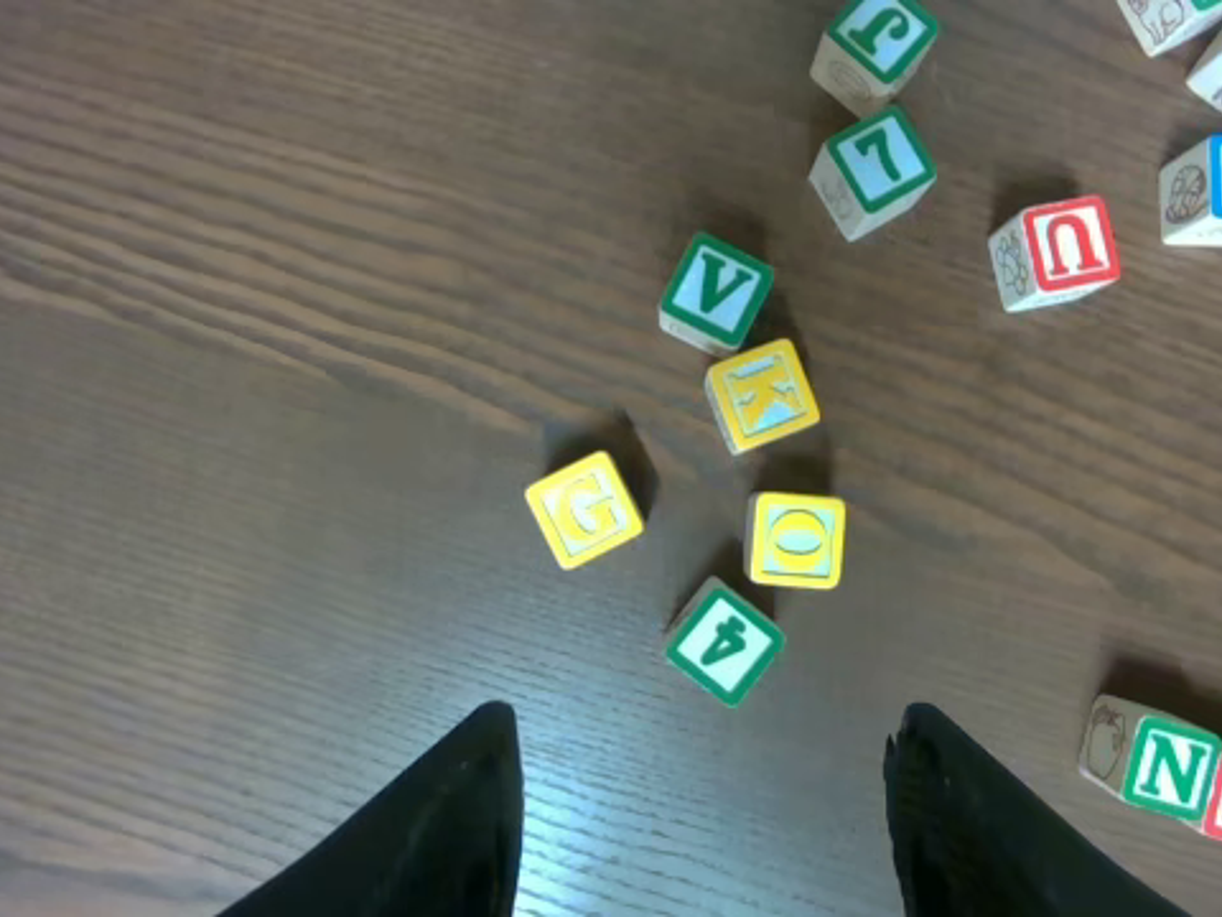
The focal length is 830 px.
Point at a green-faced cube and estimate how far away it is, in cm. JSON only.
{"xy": [719, 291], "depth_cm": 27.5}
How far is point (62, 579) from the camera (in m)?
0.291
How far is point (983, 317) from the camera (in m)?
0.309
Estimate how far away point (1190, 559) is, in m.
0.308
